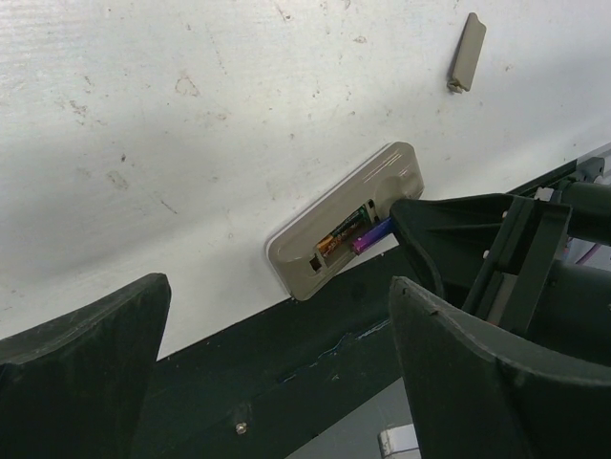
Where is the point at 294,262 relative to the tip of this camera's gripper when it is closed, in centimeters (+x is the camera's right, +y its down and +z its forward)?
(0.3, 0.2, 10.6)

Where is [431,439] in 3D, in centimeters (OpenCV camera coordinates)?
(3.1, 5.2, 10.3)

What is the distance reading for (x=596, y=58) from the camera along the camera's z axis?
45.5 centimetres

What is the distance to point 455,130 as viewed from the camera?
1.140 feet

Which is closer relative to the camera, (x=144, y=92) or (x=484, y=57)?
(x=144, y=92)

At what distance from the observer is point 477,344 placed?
0.273 feet

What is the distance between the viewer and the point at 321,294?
305mm

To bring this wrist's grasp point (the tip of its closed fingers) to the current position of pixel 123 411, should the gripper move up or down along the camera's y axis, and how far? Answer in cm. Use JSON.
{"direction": "down", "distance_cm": 3.0}

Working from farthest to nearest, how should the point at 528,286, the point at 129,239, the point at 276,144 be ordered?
the point at 276,144
the point at 129,239
the point at 528,286

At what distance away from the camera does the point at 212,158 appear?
0.23 m

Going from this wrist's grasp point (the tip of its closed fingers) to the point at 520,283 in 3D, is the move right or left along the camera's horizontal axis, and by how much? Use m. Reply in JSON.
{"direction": "right", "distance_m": 0.105}

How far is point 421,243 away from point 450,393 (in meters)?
0.16

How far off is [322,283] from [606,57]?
44.1cm

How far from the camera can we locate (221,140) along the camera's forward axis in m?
0.23

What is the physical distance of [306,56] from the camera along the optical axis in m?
0.25

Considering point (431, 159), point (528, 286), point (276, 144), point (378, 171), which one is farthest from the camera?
point (431, 159)

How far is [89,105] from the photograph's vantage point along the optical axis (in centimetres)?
18.8

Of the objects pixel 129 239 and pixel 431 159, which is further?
pixel 431 159

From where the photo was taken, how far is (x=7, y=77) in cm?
16.8

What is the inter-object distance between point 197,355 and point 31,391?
193 mm

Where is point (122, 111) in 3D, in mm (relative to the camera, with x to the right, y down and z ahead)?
(-89, -57, 197)

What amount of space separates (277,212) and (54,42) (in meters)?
0.15

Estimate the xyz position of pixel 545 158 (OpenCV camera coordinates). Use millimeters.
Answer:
(255, -76, 446)

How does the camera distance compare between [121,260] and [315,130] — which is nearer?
[121,260]

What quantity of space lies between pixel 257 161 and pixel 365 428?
269 millimetres

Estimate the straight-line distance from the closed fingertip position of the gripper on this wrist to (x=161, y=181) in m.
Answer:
0.10

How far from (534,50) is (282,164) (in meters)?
0.29
